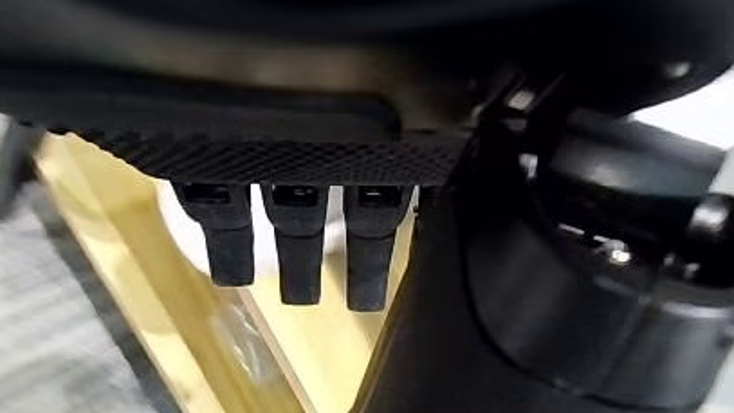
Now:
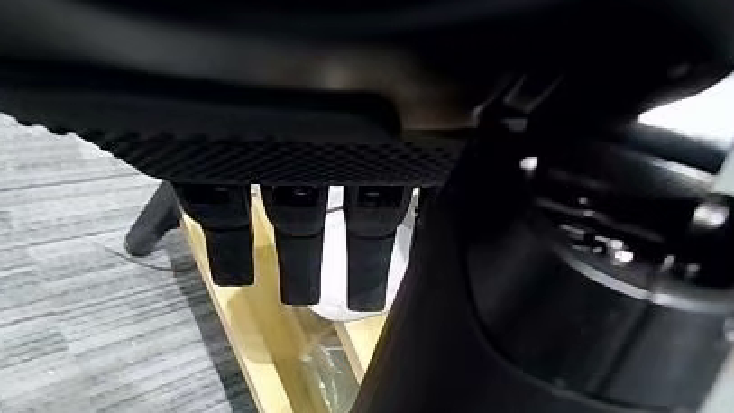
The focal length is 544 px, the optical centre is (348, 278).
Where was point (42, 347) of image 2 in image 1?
out of view
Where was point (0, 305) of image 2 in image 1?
out of view
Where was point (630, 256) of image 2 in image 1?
on the gripper
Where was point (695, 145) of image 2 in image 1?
on the gripper
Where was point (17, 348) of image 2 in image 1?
out of view
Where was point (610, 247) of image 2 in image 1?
on the gripper
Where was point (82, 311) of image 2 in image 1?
out of view
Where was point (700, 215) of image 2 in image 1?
on the gripper
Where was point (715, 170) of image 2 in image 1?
on the gripper
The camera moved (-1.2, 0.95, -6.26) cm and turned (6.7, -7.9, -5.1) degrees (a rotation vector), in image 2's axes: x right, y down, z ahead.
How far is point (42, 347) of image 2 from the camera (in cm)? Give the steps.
Match in image 1: out of view, so can't triangulate
Depth ≈ 56.6 cm
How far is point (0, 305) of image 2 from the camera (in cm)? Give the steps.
Match in image 1: out of view, so can't triangulate
Depth ≈ 55.5 cm
